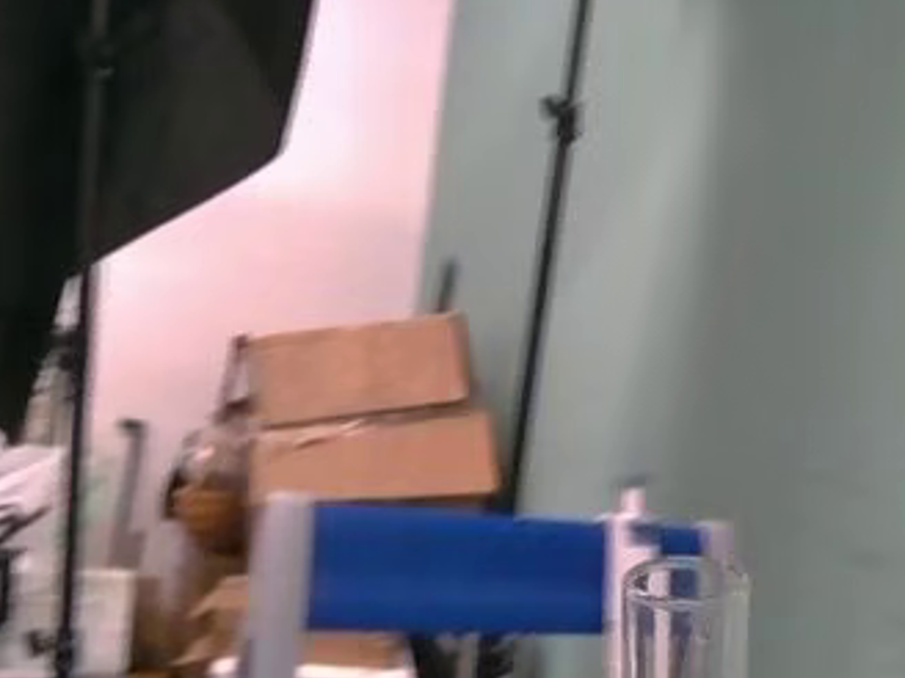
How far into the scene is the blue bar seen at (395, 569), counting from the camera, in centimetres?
around 61.5 cm
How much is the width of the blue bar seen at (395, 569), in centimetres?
around 6.8 cm
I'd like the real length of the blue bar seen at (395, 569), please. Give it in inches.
around 6.9 in
